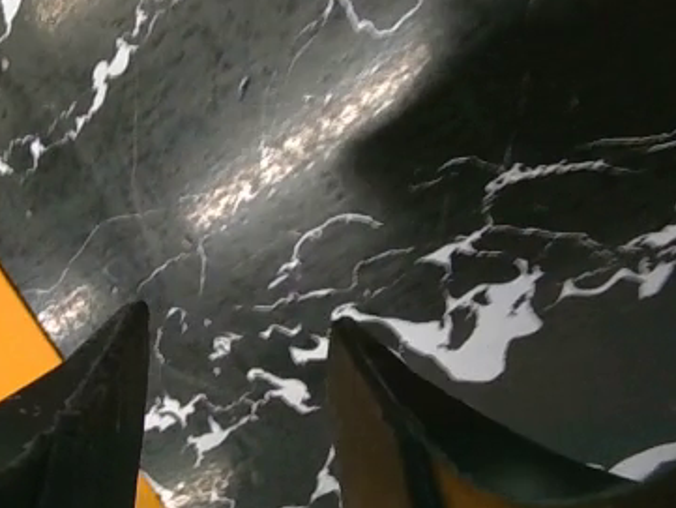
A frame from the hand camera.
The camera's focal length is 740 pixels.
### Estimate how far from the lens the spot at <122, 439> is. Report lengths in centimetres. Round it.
Looks like 12 centimetres.

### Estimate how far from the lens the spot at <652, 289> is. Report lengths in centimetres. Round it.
Looks like 19 centimetres.

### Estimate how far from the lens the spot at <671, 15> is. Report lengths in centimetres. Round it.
Looks like 17 centimetres.

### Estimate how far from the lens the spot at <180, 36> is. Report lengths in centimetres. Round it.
Looks like 20 centimetres.

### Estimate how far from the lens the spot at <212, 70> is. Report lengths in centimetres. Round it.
Looks like 20 centimetres.

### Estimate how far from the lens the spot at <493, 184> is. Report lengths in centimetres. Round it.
Looks like 19 centimetres.

